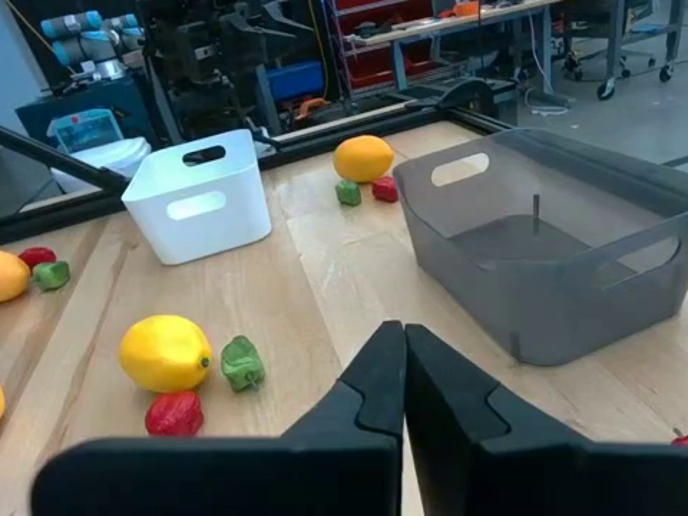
The point at [638, 69] or the point at [450, 155]: which one is nearer the camera?
Answer:
point at [450, 155]
From the camera, how far is the point at [224, 314], in m?
Answer:
0.40
How far off is the point at [628, 80] from whoever took this picture, in m?
Answer:
3.93
How far from the camera would you say the point at [687, 126] is, in m?
Answer:
2.83
Say whether the point at [251, 357] is located less than 0.5 meters from the camera that shot this.
Answer:
Yes
i need the depth for the point at [604, 126]
Give it in m.
Answer:
3.13
